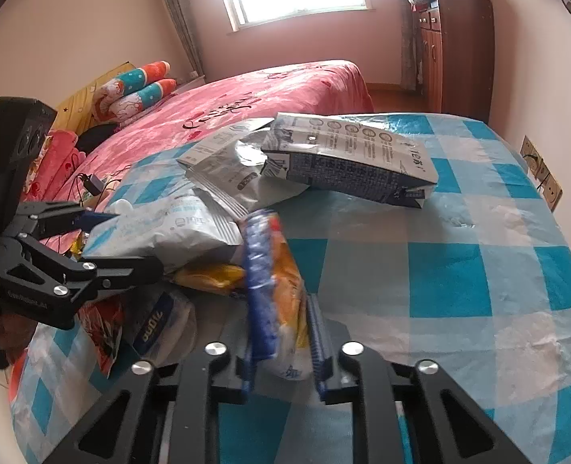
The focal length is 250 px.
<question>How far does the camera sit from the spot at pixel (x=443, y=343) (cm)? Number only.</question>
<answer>10.5</answer>
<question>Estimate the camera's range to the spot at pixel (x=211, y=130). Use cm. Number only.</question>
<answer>66.6</answer>
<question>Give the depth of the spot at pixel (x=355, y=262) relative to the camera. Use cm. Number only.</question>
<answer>15.6</answer>
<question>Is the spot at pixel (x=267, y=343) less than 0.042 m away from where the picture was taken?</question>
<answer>nope</answer>
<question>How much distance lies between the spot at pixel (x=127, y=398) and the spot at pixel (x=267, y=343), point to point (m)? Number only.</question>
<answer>0.058</answer>
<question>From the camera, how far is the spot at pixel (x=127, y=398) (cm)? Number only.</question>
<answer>5.0</answer>
